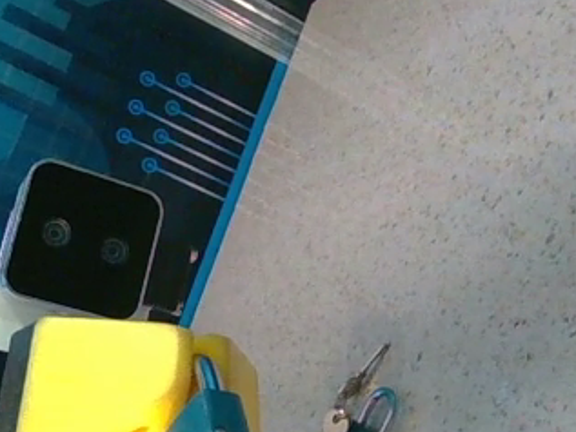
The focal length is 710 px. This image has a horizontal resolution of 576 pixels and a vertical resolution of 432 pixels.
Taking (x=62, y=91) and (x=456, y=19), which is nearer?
(x=456, y=19)

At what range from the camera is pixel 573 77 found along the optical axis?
36.3 cm

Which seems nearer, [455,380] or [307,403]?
[455,380]

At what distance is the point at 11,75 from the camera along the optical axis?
0.753 meters

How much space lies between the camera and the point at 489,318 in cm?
33.2

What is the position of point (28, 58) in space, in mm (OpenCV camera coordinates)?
(-282, -171, 764)

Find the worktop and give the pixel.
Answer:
(555, 216)

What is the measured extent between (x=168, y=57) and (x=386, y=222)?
467 mm

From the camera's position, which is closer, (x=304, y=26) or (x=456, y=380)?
(x=456, y=380)

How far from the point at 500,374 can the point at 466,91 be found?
19.4 centimetres

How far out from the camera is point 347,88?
61.9 centimetres

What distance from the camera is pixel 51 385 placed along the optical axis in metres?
0.125

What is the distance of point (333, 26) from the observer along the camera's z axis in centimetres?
73.2

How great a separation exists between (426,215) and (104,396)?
322 mm

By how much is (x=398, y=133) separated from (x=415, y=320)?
161mm

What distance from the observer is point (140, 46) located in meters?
0.824

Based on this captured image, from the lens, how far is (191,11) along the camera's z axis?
33.31 inches

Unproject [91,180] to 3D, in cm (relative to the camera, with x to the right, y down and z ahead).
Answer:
(-5.8, -1.1, 20.7)
